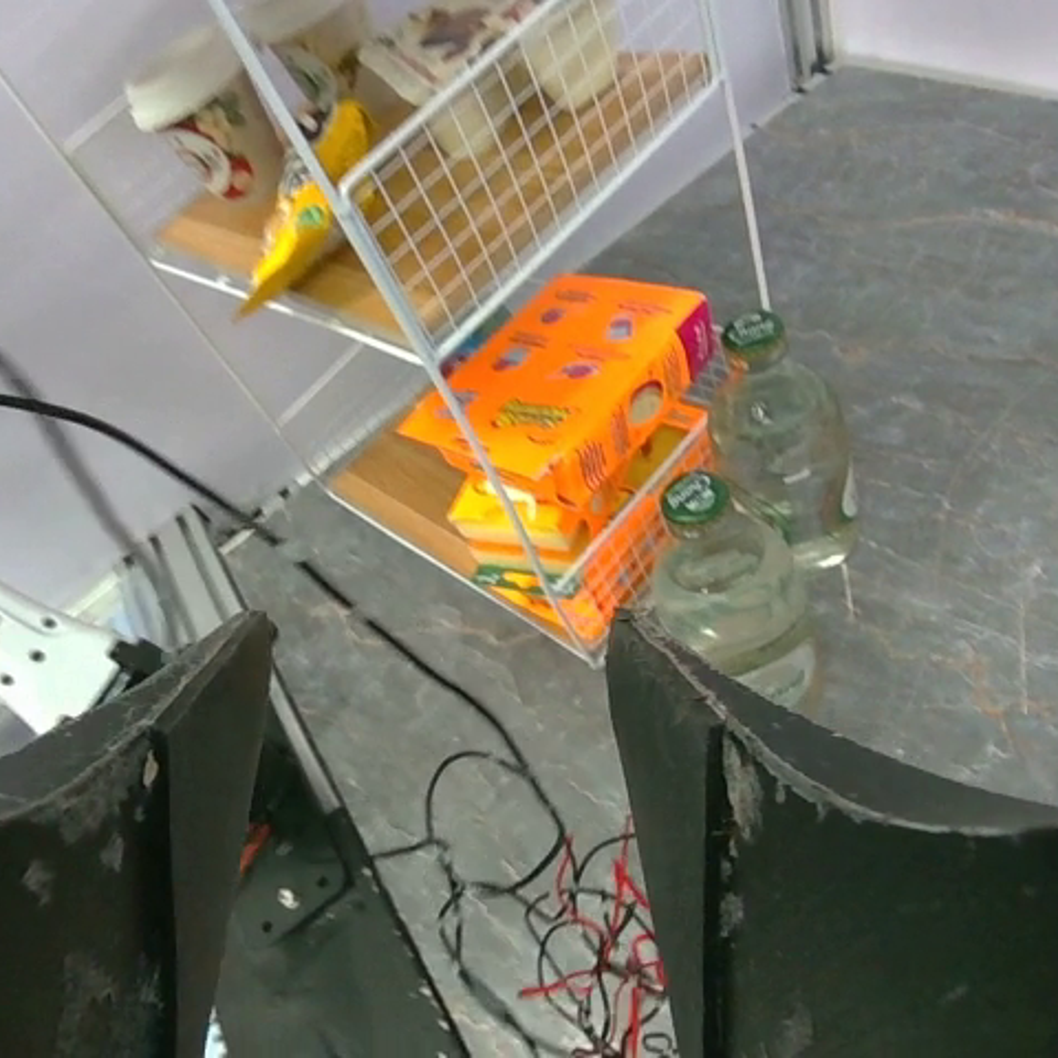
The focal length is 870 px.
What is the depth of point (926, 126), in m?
0.666
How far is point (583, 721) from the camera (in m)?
0.491
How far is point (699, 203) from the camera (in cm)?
73.4
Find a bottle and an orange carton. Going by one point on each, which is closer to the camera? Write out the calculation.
Bottle: pixel (776, 428), depth: about 39.9 cm
Orange carton: pixel (567, 391), depth: about 44.0 cm
Depths: 39.9 < 44.0
Answer: bottle
